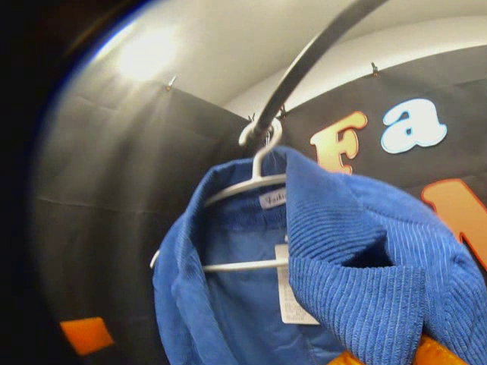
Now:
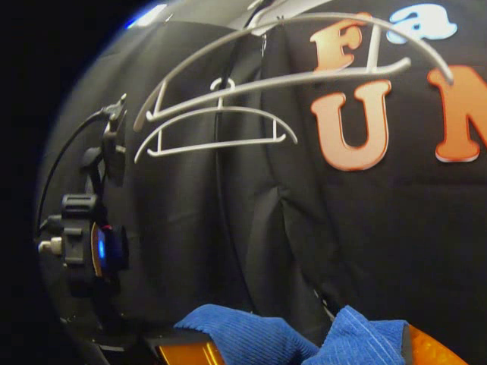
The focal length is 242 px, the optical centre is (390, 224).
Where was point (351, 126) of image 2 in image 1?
hidden
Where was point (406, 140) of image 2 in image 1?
hidden
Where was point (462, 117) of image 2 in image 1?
[456, 236]
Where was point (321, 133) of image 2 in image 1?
hidden
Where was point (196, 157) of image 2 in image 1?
hidden
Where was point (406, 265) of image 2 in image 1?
out of view
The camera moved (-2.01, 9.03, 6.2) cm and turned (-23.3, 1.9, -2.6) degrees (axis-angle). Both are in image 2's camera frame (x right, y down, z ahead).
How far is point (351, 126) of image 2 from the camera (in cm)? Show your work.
Match in image 1: hidden, so can't triangulate
Depth by eye ~ 68.6 cm
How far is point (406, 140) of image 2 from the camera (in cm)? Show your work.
Match in image 1: hidden, so can't triangulate
Depth by eye ~ 63.0 cm
